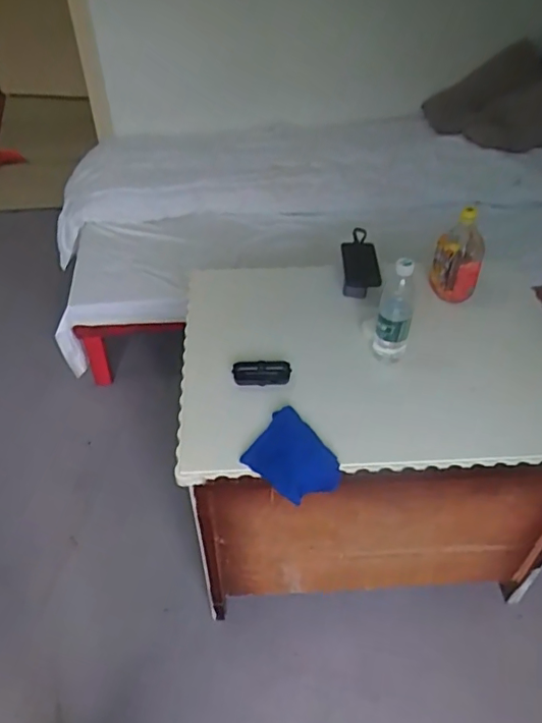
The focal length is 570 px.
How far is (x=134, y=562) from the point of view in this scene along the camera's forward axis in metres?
1.462

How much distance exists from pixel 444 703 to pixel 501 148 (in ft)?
5.517

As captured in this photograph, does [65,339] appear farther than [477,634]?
Yes

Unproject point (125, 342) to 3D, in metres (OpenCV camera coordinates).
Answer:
(-0.515, -0.067, 2.039)

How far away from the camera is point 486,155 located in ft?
6.397

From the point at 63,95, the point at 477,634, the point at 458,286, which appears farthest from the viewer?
the point at 63,95

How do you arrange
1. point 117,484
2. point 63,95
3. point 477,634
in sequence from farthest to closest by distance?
point 63,95 > point 117,484 > point 477,634

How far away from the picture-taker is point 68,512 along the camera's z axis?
62.09 inches

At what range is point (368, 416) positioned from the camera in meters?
1.088

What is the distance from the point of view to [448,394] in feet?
3.564

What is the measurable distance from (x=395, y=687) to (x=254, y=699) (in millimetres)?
309

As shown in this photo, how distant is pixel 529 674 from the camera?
1267 mm

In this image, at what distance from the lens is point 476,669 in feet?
4.148

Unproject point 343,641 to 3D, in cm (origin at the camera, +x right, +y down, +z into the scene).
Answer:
(16.3, 62.6, 128.7)

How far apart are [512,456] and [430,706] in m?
0.634

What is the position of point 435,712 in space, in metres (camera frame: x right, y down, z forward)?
(0.344, 0.735, 1.203)

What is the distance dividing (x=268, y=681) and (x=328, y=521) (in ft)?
1.507

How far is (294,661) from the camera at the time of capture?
128.4cm

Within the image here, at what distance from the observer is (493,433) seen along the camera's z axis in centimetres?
102.8

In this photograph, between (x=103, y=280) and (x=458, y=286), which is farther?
(x=103, y=280)

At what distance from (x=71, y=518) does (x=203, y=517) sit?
67.0cm

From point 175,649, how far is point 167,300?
886mm

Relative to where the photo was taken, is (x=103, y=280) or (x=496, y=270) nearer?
(x=496, y=270)
